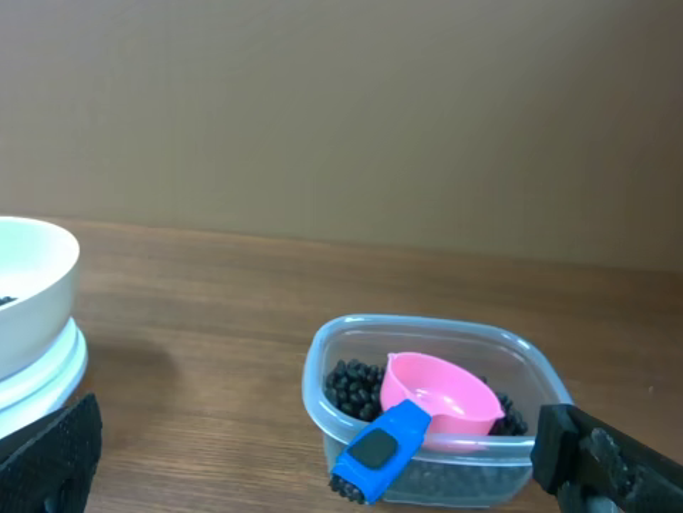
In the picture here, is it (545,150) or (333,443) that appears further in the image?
(545,150)

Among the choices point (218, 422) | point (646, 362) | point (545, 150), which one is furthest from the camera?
point (545, 150)

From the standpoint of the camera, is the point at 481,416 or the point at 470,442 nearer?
the point at 470,442

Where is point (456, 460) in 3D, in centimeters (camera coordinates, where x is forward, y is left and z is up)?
(23.9, -5.9, -10.5)

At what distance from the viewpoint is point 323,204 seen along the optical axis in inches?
24.25

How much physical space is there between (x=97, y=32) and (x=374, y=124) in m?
0.345

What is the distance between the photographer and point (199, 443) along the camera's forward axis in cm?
31.1

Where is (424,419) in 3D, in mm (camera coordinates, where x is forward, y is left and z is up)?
(245, -44, -86)

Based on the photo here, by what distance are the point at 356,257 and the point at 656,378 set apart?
33.8 cm

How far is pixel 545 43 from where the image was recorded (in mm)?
531

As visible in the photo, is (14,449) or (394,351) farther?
(394,351)

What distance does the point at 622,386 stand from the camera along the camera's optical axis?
41.3 cm

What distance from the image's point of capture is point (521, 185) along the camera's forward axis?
1.978 ft

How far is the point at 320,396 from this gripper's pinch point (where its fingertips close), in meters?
0.173

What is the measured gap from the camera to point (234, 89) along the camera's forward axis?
0.553 metres

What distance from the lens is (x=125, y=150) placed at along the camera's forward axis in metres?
0.585

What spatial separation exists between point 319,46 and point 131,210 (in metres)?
0.329

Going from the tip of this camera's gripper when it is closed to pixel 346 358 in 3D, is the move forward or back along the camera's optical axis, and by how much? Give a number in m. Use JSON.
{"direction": "forward", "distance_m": 0.242}

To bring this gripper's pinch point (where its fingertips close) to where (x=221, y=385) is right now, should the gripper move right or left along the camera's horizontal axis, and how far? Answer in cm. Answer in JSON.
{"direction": "left", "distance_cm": 9.2}

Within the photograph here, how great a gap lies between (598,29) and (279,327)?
482mm

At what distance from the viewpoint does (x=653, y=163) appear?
1.934ft

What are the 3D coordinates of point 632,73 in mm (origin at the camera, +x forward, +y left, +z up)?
(544, -339, 213)

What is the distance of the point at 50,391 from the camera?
0.308m

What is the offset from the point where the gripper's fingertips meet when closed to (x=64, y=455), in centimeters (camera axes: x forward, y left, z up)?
(-1.5, 4.6, -0.1)

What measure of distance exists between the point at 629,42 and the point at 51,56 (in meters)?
0.675

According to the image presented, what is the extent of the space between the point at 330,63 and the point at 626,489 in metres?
0.540

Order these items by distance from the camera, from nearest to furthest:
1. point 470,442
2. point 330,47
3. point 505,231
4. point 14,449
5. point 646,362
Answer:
point 14,449 → point 470,442 → point 646,362 → point 330,47 → point 505,231
